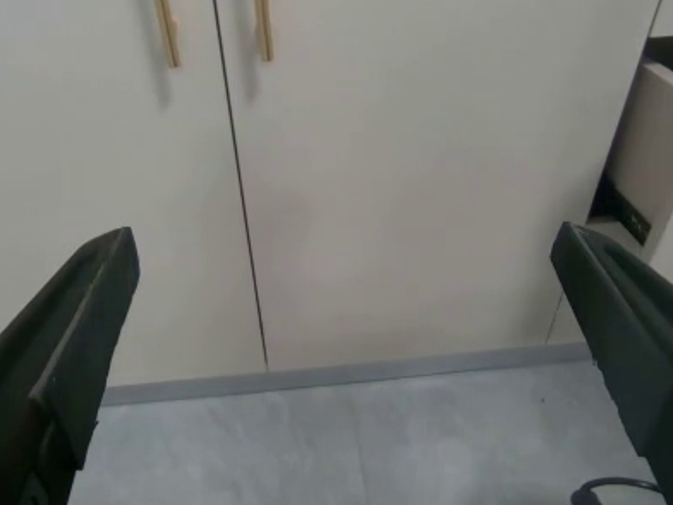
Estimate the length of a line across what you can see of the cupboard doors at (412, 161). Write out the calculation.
True size ~ 40.0 cm
Endpoints: (239, 161), (605, 161)
Size in the image = 605 - 239 = 366 px
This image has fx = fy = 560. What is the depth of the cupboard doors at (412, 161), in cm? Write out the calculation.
Distance = focal length * true size / size in the image = 560 * 40.0 / 366 = 61.2 cm
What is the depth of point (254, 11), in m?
0.487
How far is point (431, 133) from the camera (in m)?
0.578
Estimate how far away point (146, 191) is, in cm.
58.8
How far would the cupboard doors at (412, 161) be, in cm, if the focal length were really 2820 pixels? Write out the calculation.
Distance = focal length * true size / size in the image = 2820 * 40.0 / 366 = 308.2 cm
